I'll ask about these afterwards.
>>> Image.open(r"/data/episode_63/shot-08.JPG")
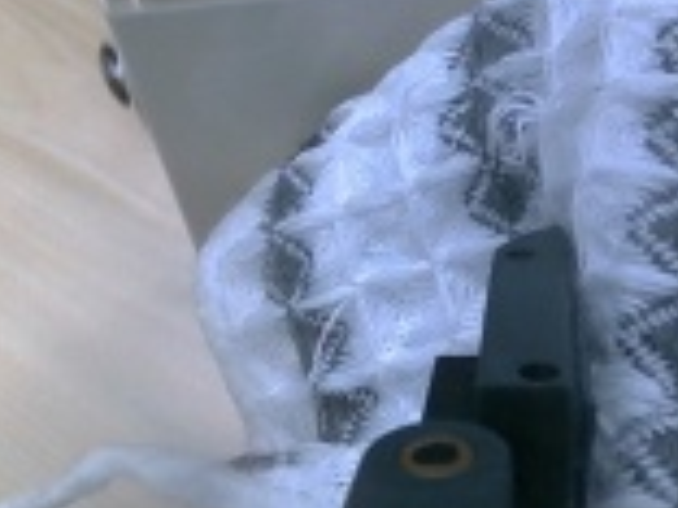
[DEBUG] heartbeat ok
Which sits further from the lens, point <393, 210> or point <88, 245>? In this photo, of point <88, 245> and point <393, 210>, the more distant one is point <88, 245>.
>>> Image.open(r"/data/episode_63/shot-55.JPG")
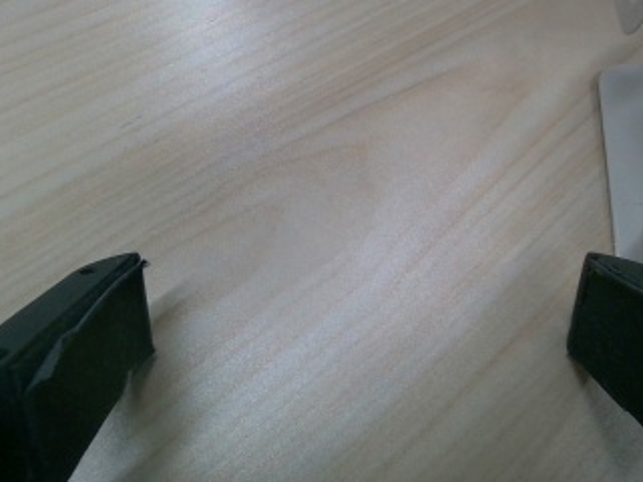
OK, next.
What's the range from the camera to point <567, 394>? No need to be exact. The image puts point <567, 394> at a depth of 10 centimeters.
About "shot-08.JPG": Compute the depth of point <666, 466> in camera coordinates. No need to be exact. The depth of point <666, 466> is 8 centimeters.
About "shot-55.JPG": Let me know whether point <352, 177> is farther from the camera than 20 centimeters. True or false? False
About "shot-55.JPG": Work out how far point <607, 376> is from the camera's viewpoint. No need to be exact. Relative to the camera, point <607, 376> sits at a depth of 8 centimeters.
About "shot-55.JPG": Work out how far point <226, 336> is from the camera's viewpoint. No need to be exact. Looking through the camera, point <226, 336> is about 10 centimeters away.
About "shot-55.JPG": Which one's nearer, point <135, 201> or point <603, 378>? Of point <135, 201> and point <603, 378>, the one in front from the camera's view is point <603, 378>.
